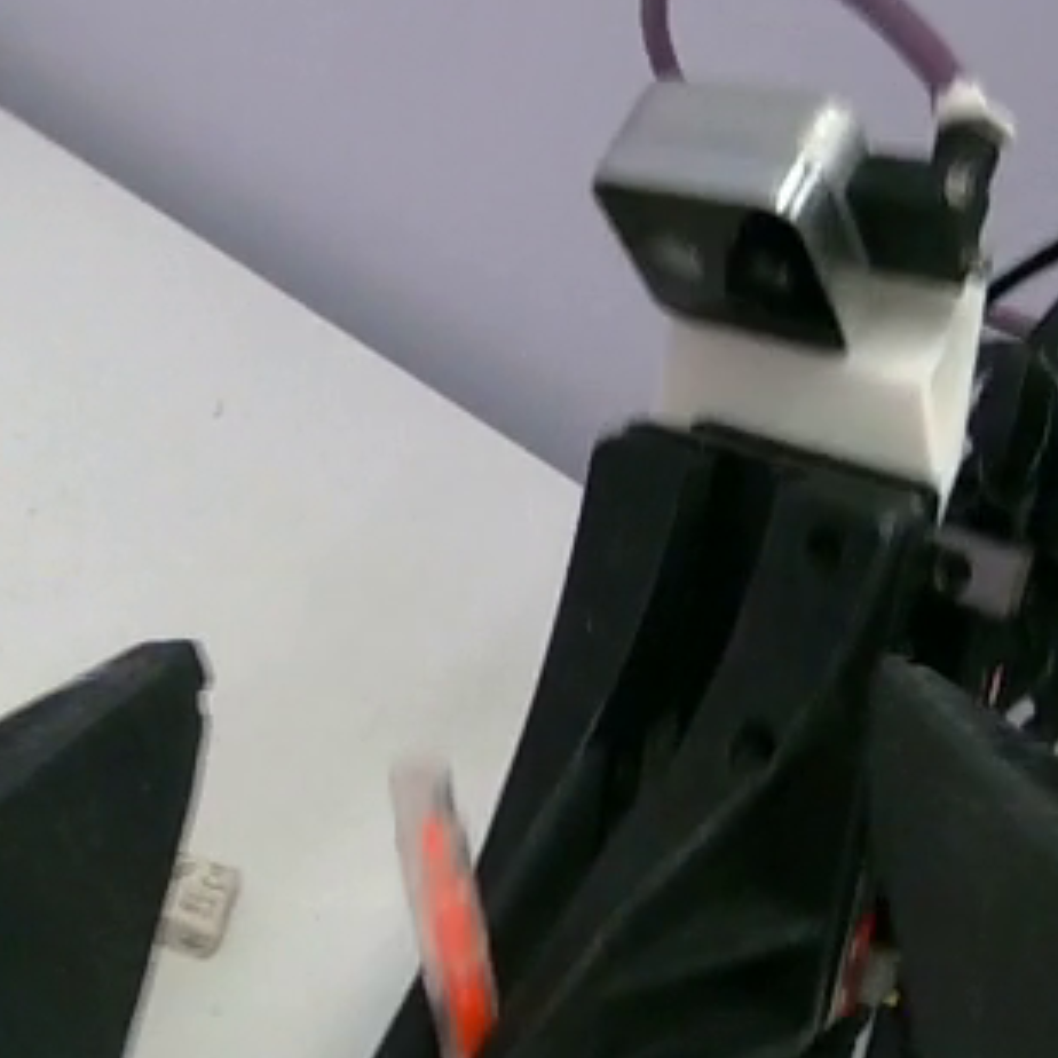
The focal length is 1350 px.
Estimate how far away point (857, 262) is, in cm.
22.0
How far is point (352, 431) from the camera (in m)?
0.750
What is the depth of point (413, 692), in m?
0.632
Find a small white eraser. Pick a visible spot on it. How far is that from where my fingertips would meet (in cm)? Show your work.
Where the fingertips would meet: at (525, 685), depth ≈ 14.9 cm
Small white eraser: at (197, 901), depth ≈ 49.2 cm
Ahead = object depth - fingertip depth = 49.2 - 14.9 = 34.3 cm
Right of the fingertips ≈ -13.4 cm
Down from the fingertips ≈ 11.8 cm
Distance = sqrt(ahead^2 + right^2 + down^2) = sqrt(34.3^2 + (-13.4)^2 + 11.8^2) = 38.7 cm
